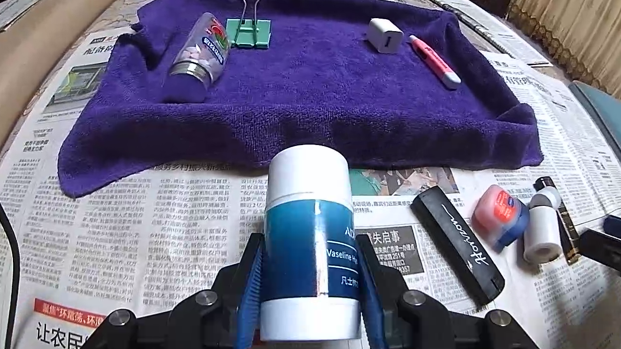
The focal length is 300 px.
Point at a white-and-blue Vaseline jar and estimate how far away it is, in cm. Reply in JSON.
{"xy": [309, 285], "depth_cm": 8.6}
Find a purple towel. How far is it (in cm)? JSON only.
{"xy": [320, 86], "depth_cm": 22.2}
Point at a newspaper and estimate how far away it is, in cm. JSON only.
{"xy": [509, 41], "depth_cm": 42.0}
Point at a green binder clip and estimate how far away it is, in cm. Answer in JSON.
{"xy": [254, 34], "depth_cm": 24.2}
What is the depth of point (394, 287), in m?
0.081
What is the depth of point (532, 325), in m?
0.127
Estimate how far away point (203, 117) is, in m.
0.145
